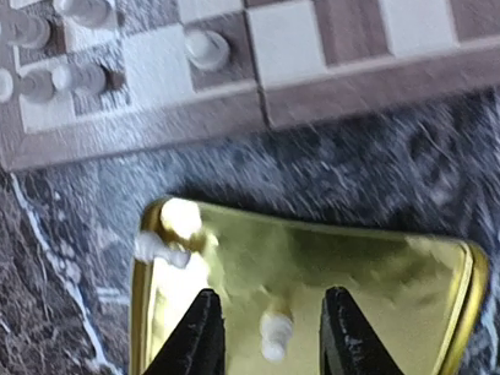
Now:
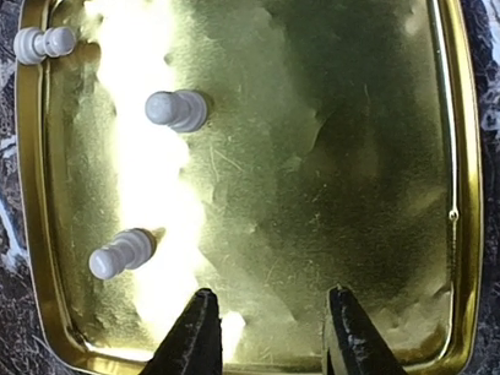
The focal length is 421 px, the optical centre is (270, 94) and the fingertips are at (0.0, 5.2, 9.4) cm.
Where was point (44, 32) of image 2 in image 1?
[167, 246]
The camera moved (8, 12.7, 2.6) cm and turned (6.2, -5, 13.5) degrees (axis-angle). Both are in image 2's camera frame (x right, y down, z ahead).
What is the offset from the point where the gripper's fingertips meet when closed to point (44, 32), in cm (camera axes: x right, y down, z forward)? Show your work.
In image 1: (167, 246)
Lens distortion: too large to triangulate
Estimated depth ≈ 15.9 cm
Right of the camera ≈ -9.6 cm
Down from the camera ≈ -2.6 cm
Offset = (right, down, depth) - fingertips = (-9.6, -2.6, 15.9) - (0.0, 5.2, 9.4) = (-9.6, -7.8, 6.5) cm
Between the fingers? no
